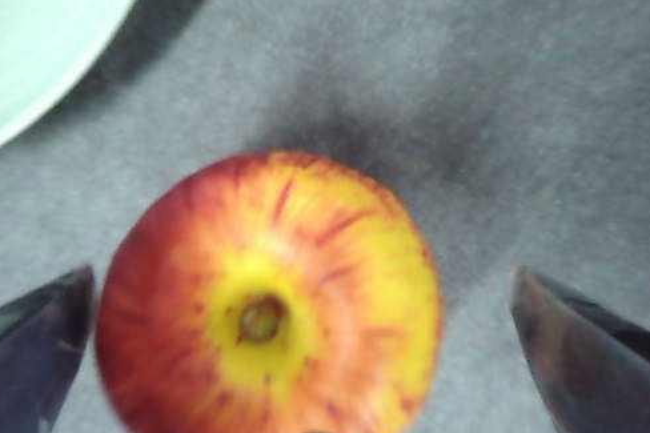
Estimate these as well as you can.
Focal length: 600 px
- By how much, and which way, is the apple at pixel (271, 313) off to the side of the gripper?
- 0.007 m left, approximately.
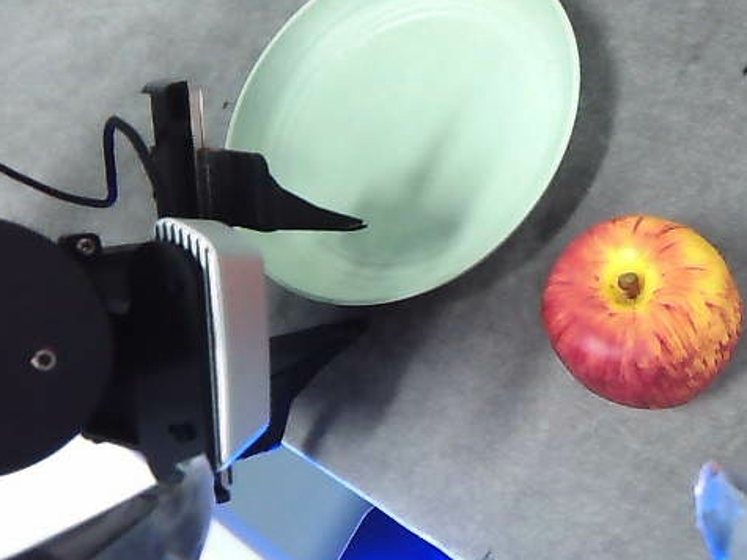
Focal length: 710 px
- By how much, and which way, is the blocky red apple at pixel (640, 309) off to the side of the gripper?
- 0.064 m right, approximately.
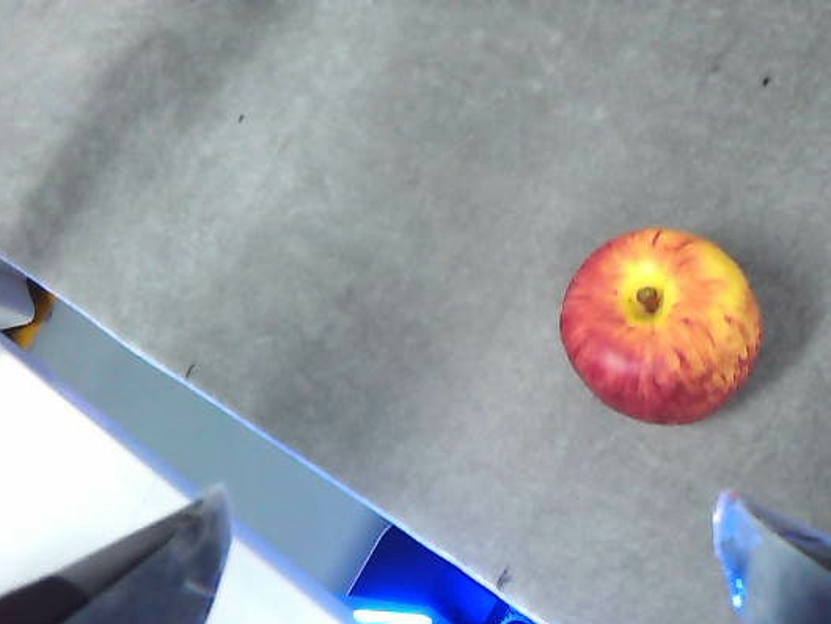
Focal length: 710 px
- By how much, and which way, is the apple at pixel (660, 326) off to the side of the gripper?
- 0.064 m right, approximately.
